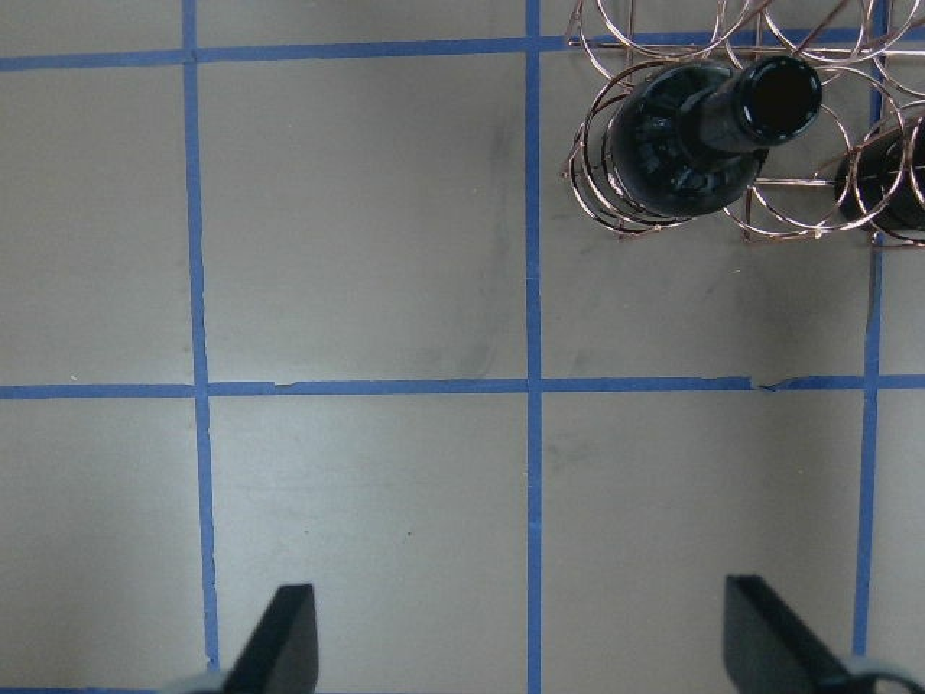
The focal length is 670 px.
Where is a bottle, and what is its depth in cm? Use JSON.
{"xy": [691, 133], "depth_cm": 27.2}
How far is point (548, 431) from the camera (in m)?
0.483
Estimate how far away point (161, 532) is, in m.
0.501
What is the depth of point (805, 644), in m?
0.115
